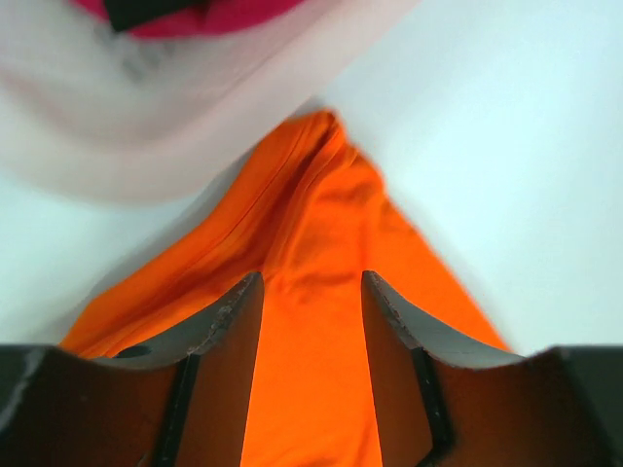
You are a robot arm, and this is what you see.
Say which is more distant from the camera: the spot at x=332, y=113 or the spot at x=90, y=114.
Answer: the spot at x=332, y=113
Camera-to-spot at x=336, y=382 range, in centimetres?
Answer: around 23.0 cm
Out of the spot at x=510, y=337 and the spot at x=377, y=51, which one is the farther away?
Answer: the spot at x=510, y=337
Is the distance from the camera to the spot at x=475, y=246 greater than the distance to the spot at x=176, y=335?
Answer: yes
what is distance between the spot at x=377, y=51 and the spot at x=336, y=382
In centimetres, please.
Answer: around 19.8 cm
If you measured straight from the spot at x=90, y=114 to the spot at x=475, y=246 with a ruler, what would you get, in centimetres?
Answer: around 24.7 cm
